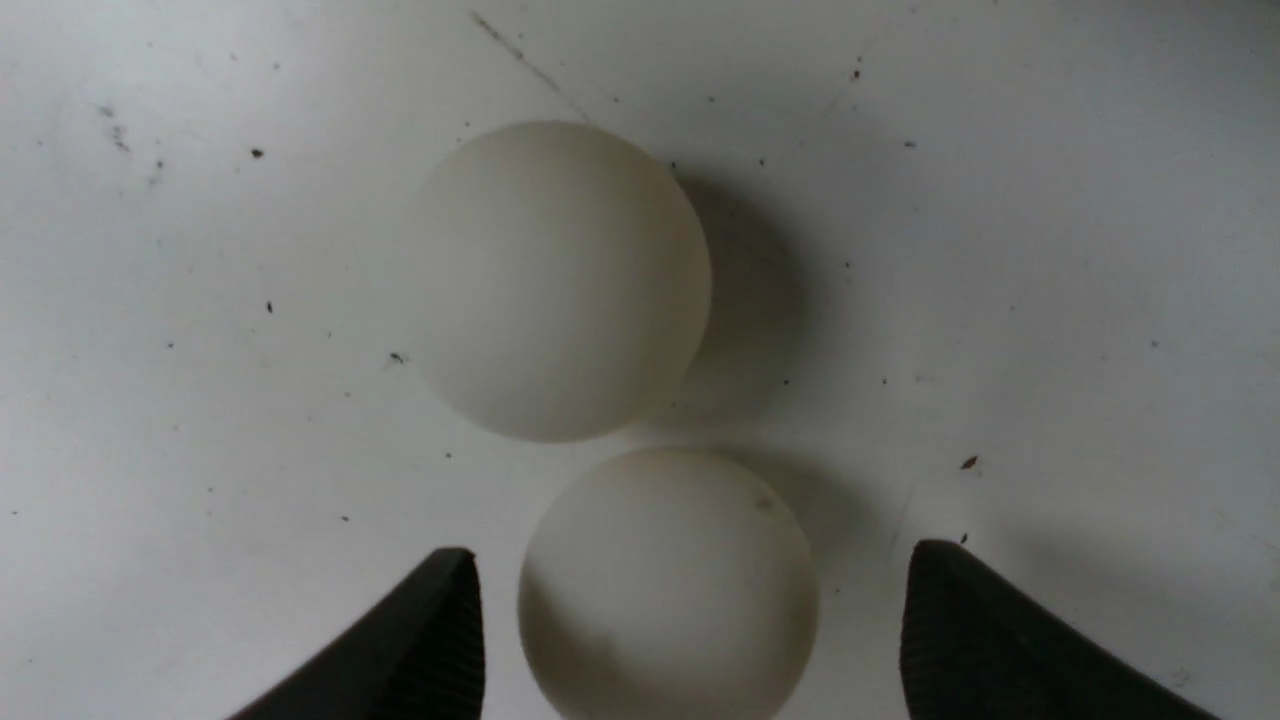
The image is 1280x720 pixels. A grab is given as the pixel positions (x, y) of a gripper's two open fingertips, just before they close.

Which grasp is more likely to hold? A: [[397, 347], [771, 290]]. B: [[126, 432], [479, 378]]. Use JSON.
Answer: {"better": "A", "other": "finger_hits_object"}

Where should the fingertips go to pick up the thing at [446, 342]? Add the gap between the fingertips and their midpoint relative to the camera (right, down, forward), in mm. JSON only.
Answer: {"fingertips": [[448, 74], [690, 461]], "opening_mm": 63, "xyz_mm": [-12, -14, 126]}

